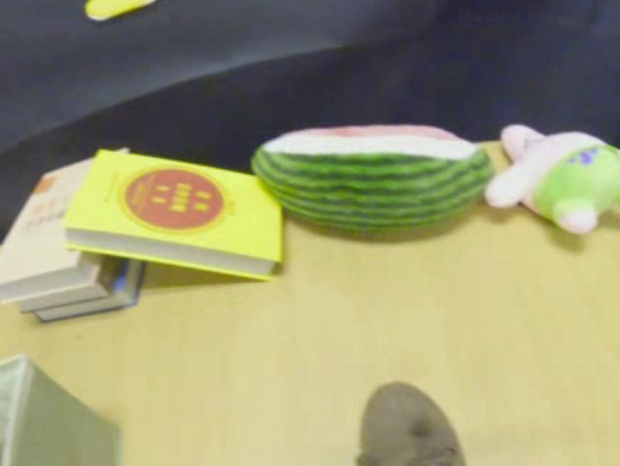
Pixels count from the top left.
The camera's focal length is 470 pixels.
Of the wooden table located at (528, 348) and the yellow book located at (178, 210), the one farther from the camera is the yellow book.
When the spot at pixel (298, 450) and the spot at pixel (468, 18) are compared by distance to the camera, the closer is the spot at pixel (298, 450).
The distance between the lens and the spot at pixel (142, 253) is 53 cm.
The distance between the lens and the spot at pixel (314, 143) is 56 cm.
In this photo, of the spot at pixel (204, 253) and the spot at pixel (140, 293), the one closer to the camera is the spot at pixel (204, 253).
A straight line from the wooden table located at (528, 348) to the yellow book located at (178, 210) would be 45 cm long.
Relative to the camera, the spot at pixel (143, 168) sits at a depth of 61 cm.
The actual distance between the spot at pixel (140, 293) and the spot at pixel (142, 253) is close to 12 cm.
